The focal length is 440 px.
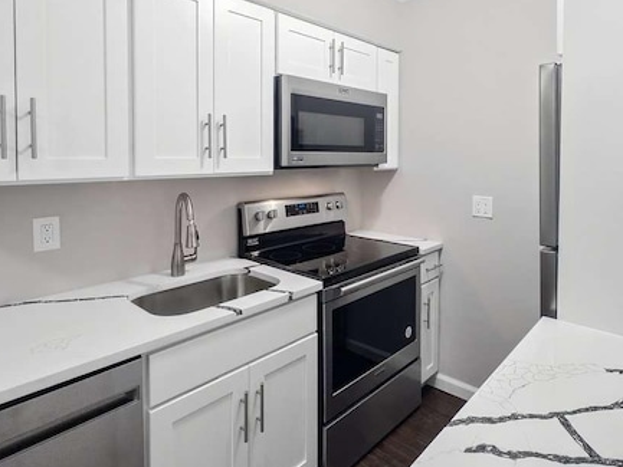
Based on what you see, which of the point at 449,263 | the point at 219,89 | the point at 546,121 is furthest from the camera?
the point at 449,263

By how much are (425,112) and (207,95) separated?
1.45 metres

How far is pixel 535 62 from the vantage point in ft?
7.13

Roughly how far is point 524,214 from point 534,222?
0.06 meters

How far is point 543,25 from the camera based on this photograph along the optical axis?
2.13 m

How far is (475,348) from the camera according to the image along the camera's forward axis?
101 inches

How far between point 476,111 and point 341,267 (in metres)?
1.26

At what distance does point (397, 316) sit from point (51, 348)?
1.55 m

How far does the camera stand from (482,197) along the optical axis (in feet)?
8.04

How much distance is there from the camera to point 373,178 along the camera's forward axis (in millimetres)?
2978

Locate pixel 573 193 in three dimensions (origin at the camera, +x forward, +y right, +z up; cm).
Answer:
(123, 77, 12)

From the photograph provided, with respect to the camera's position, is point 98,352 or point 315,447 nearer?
point 98,352

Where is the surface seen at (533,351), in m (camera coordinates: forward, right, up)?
(1.13, 0.59, -0.31)

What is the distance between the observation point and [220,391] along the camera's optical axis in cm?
153

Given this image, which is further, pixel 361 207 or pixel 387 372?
pixel 361 207

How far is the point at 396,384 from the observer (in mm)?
2322

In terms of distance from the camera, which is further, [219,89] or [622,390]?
[219,89]

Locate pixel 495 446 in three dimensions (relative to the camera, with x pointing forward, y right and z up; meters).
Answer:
(0.78, 0.33, -0.38)

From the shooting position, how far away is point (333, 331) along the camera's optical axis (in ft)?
6.23

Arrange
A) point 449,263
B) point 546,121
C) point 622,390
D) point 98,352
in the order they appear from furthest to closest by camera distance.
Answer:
point 449,263
point 546,121
point 98,352
point 622,390

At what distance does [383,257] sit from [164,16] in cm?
138

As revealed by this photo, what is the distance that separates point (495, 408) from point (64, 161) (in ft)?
4.62

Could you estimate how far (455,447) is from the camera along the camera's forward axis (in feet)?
2.58
